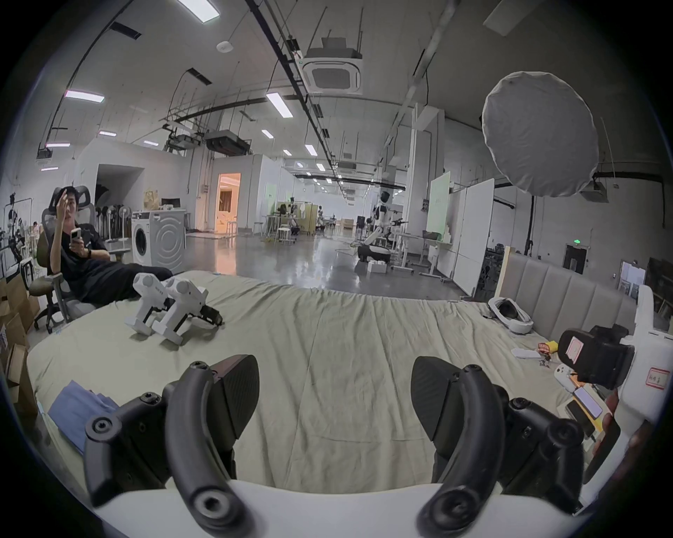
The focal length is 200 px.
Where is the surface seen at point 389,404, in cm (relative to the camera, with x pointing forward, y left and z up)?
(36.1, -11.6, -29.4)

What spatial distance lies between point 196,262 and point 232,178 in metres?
4.67

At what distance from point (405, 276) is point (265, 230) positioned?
16.375 ft

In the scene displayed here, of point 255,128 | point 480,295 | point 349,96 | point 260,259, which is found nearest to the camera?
point 480,295

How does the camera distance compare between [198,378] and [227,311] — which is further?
[227,311]

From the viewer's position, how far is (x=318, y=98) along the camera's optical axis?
185.42 inches

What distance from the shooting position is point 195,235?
5300 mm

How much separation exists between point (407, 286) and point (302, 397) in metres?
2.84

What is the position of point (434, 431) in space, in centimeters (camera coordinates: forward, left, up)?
(6.6, -4.6, -7.6)

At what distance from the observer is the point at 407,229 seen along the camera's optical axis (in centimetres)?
534.8

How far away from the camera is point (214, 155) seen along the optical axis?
5.78 metres

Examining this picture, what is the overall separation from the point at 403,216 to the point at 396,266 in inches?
98.36

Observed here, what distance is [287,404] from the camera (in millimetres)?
337

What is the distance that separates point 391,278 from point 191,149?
776.4 cm

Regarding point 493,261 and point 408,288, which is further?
point 493,261

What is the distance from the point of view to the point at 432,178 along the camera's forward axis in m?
5.15

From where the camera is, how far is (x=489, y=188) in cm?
209.8

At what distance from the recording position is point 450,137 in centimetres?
495.2

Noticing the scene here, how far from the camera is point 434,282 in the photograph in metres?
3.35

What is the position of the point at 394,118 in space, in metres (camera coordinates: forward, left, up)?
(4.969, -1.852, 4.806)

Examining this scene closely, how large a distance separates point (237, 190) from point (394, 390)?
7692 millimetres

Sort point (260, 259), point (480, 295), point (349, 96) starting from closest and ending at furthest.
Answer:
point (480, 295), point (260, 259), point (349, 96)

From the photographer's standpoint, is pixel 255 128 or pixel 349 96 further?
pixel 255 128
